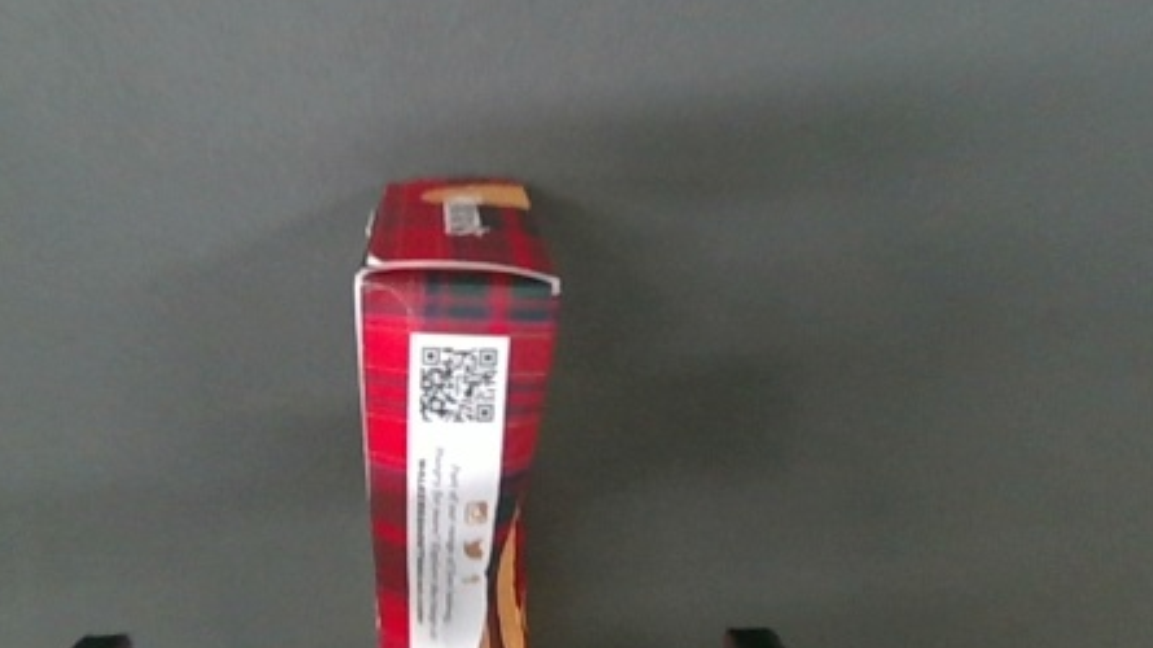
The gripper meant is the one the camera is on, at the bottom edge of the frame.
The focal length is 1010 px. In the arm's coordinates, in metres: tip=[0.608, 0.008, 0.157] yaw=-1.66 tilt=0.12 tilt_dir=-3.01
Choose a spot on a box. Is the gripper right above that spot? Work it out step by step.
Box: pixel (459, 540)
Spot straight below the gripper: (430, 509)
Gap right in the picture ≈ 0.006 m
Gap up in the picture ≈ -0.007 m
Picture right, in the arm's axes = (cos(yaw), sin(yaw)) = (cos(-1.66), sin(-1.66)) = (-0.089, -0.996)
Picture up, in the arm's axes = (-sin(yaw), cos(yaw)) = (0.996, -0.089)
Move = gap right * picture right + gap up * picture up = 0.006 * (-0.089, -0.996) + (-0.007) * (0.996, -0.089) = (-0.008, -0.005) m
Goal = tip + move = (0.608, 0.008) + (-0.008, -0.005) = (0.600, 0.003) m
Distance to move = sqrt((-0.008)^2 + (-0.005)^2) = 0.009 m
Lined up (within 0.02 m)? 0.009 < 0.02, so yes
